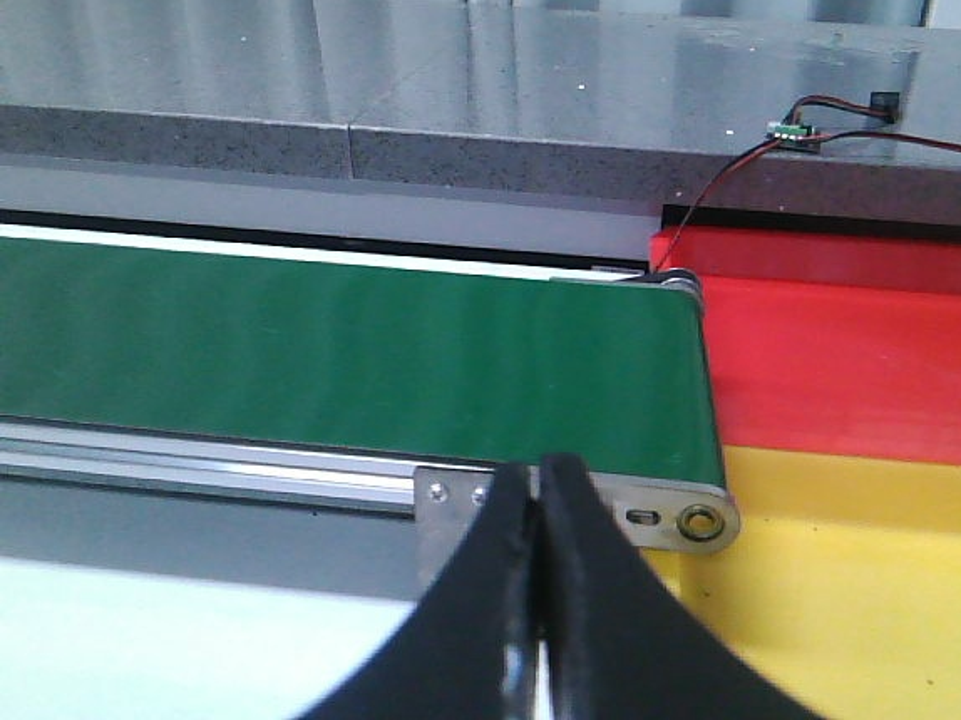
Q1. left or right to line up w/ the green conveyor belt?
A1. Confirmed: left.

Q2. Approach-axis distance from fingertips to the green conveyor belt, please. Use centimetres.
A2. Close to 21.9 cm.

